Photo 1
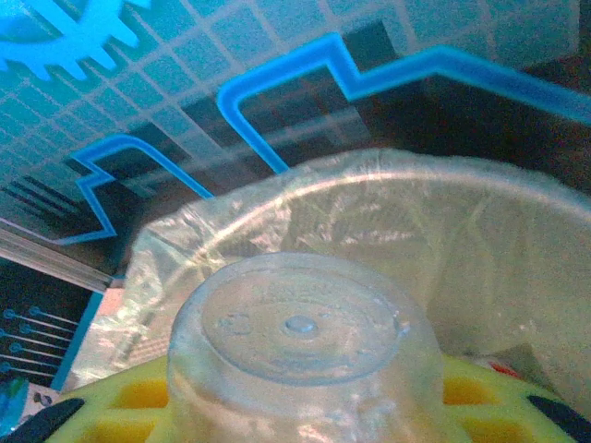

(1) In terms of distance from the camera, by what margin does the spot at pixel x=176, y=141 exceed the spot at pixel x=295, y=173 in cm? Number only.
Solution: 15.8
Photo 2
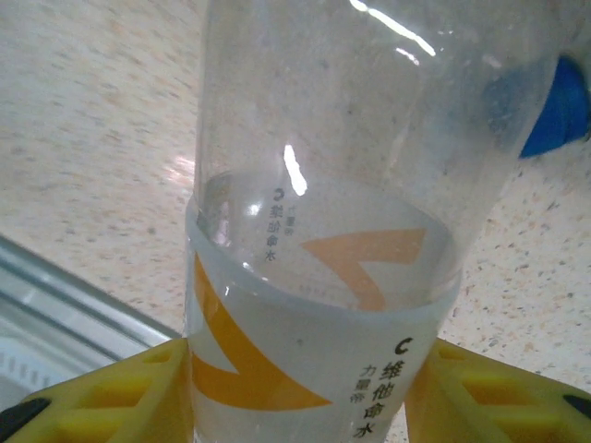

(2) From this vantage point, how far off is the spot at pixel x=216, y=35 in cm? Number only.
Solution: 17.0
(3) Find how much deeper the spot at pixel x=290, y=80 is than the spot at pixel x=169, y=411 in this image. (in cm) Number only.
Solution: 10.5
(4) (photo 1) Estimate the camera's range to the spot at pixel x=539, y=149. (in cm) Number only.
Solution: 25.7
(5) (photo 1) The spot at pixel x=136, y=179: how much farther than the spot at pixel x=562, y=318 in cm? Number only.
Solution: 26.3
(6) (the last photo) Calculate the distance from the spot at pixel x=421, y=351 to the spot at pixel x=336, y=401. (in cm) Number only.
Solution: 2.0
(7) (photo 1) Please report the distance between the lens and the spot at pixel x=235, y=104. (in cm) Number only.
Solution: 28.2
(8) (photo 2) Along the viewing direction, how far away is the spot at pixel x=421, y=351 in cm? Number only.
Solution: 7.5
